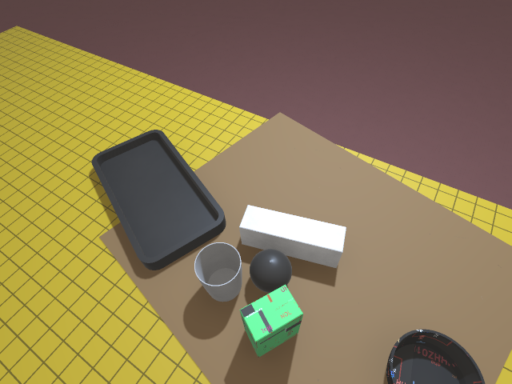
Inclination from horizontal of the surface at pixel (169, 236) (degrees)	0
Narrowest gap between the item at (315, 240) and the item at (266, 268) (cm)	1.2
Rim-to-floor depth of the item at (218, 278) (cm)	6.7
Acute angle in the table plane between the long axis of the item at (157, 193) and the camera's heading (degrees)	32
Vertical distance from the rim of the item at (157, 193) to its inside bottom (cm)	1.7
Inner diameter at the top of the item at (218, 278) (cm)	5.5
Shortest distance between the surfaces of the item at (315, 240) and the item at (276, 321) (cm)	7.5
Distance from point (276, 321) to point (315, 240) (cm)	12.9
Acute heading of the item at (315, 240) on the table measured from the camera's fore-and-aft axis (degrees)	70
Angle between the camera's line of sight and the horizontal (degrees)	52
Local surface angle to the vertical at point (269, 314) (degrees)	90
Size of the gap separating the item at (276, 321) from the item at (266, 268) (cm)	1.5
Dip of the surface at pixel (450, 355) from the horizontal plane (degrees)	78
